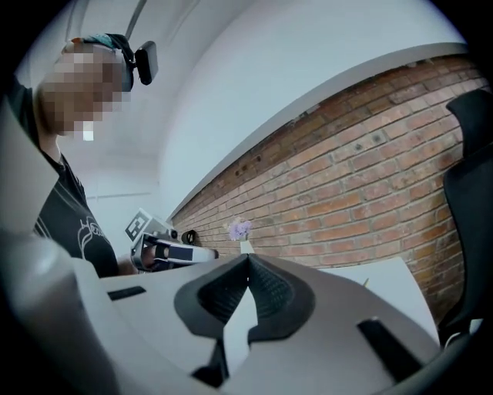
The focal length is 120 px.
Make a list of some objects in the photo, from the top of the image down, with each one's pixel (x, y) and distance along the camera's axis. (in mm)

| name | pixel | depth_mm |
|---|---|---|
| purple flower | [237, 231] | 568 |
| black tape roll | [189, 237] | 1343 |
| white vase | [246, 247] | 595 |

